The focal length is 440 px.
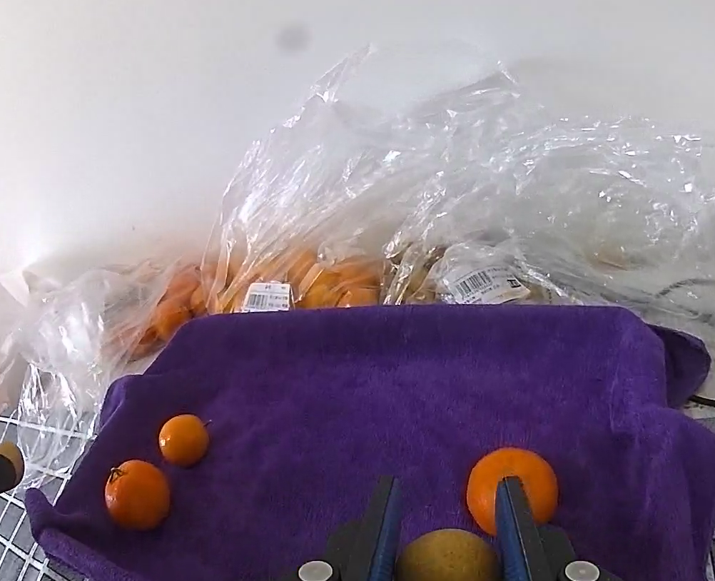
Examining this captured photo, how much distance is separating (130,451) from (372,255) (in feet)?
0.782

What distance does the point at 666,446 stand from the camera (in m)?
0.134

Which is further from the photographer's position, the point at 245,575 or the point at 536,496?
the point at 245,575

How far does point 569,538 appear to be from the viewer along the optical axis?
0.485 ft

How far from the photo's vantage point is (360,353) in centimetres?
29.0

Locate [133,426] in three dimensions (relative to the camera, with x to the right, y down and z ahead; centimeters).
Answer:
(-15.9, 8.3, 26.6)

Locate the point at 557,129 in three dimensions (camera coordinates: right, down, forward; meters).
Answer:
(0.135, -0.122, 0.280)

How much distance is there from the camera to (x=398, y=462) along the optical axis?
212 mm

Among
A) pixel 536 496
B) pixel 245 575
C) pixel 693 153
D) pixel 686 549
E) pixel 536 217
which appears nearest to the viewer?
pixel 686 549

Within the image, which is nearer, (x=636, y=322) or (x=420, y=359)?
(x=636, y=322)

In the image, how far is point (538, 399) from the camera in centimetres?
22.2

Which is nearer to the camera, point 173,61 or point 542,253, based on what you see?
point 542,253

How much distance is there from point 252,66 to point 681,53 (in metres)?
0.379

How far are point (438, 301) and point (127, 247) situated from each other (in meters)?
0.433

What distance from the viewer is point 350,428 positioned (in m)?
0.243

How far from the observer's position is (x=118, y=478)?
209 mm

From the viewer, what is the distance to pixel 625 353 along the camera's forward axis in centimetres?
20.2

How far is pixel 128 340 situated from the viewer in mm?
349

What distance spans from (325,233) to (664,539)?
0.330 metres

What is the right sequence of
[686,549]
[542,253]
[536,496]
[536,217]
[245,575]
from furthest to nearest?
[536,217], [542,253], [245,575], [536,496], [686,549]

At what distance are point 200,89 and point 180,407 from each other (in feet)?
1.007

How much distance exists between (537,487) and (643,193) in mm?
231

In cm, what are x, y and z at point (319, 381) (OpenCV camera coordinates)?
(-2.6, 5.9, 28.6)
